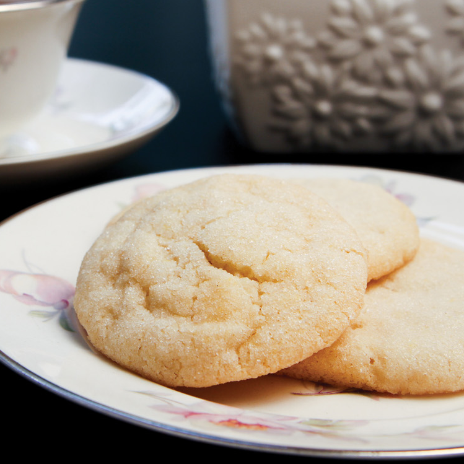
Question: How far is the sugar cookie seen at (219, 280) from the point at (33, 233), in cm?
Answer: Around 6.6 cm.

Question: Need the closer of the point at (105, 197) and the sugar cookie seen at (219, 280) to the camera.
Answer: The sugar cookie seen at (219, 280), I think.

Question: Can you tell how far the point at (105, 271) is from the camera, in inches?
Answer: The camera is 12.7 in from the point at (105, 271).

